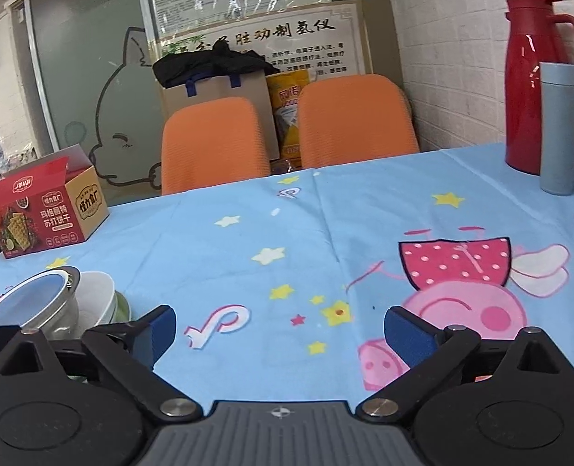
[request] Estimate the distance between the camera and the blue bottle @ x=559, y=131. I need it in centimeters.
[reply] In this image, the depth of the blue bottle @ x=559, y=131 is roughly 33.2 cm.
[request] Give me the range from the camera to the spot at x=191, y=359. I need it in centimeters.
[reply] The spot at x=191, y=359 has a depth from the camera of 25.2 cm.
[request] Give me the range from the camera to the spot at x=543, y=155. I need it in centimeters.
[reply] Seen from the camera, the spot at x=543, y=155 lies at a depth of 37.6 cm.
